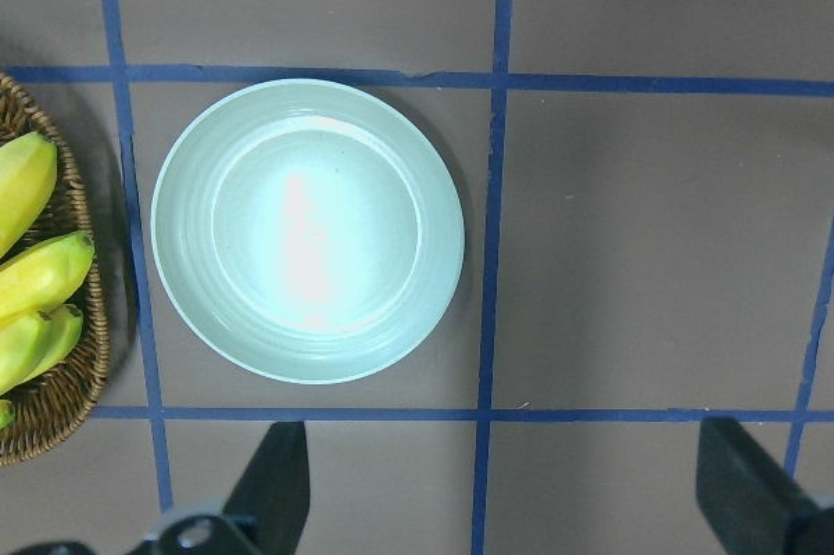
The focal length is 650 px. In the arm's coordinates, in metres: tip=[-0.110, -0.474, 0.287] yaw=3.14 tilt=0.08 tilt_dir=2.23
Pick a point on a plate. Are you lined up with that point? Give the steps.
Plate: at (310, 235)
Spot straight below the gripper: (462, 225)
Offset right in the image ≈ -0.100 m
Offset up in the image ≈ -0.006 m
Image right, in the arm's axes = (cos(yaw), sin(yaw)) = (cos(3.14), sin(3.14)) = (-1.000, 0.002)
Image up, in the arm's axes = (-sin(yaw), cos(yaw)) = (-0.002, -1.000)
Move = offset right · image right + offset up · image up = -0.100 · (-1.000, 0.002) + (-0.006) · (-0.002, -1.000) = (0.100, 0.006) m
Goal = tip + move = (-0.110, -0.474) + (0.100, 0.006) = (-0.010, -0.468) m
Length of the move = √(0.100² + 0.006²) = 0.100 m
Lined up (within 0.02 m)? 0.100 ≥ 0.02, so no
